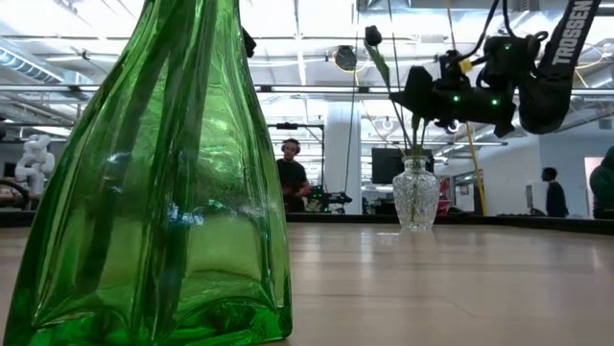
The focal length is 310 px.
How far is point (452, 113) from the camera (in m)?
0.520
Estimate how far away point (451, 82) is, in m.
0.523
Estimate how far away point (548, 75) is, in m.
0.446
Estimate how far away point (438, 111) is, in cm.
54.0
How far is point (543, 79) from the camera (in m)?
0.445
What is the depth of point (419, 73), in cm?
49.2
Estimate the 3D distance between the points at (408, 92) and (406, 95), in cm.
0.5
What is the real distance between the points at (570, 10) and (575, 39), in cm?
4.5
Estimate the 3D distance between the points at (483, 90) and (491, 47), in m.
0.071
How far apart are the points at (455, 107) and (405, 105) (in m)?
0.083
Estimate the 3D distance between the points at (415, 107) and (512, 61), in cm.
15.0
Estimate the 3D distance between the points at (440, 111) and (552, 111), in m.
0.154
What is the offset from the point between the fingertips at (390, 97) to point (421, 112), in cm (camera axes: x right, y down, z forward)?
4.8, 3.8, -3.7
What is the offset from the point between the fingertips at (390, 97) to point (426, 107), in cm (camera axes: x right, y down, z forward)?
4.4, 3.4, -7.1
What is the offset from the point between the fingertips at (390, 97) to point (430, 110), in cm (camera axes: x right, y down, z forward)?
4.7, 4.1, -8.0
